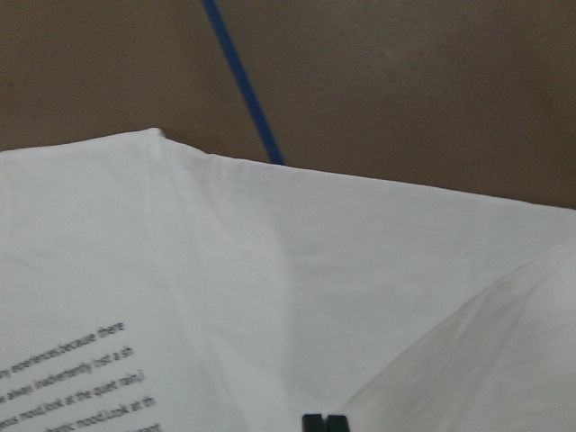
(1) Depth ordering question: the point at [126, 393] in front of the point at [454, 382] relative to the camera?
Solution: No.
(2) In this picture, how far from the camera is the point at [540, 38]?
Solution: The depth is 25.4 cm.
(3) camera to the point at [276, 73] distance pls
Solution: The camera is 31.0 cm from the point at [276, 73].
